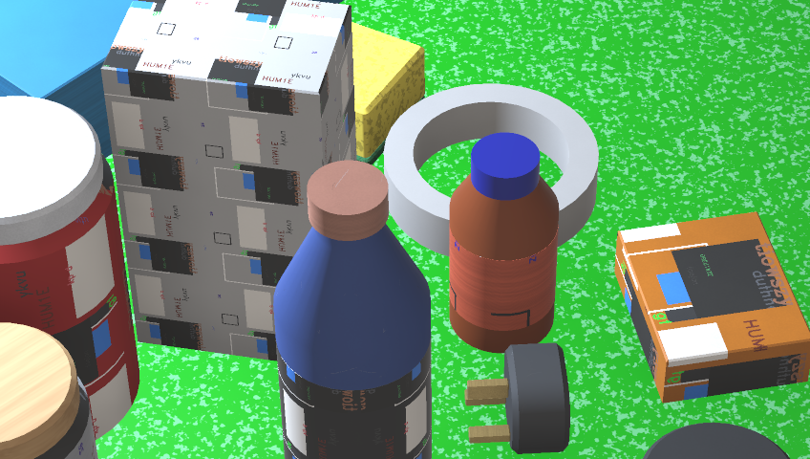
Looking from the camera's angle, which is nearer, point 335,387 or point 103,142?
point 335,387

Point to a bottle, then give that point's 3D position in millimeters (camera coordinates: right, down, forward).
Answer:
[353,329], at (-19, 37, 846)

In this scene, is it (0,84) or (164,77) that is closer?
(164,77)

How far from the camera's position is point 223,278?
39.32 inches

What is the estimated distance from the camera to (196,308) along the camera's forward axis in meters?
1.02

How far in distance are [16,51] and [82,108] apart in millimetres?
43

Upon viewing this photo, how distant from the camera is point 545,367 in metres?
0.97

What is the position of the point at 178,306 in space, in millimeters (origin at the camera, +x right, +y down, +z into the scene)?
(-102, 35, 1017)

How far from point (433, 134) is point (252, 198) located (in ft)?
0.60

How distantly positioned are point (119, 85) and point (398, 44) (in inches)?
9.28

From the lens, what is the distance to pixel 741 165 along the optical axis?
1123 millimetres

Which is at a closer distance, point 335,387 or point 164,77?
point 335,387

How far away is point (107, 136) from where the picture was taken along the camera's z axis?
3.690ft

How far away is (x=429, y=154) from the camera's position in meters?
1.13

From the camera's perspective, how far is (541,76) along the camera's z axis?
1176 millimetres

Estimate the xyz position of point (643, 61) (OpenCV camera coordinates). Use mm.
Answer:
(125, -88, 1183)

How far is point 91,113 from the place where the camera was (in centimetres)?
110.7

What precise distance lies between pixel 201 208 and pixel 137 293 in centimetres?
6.7
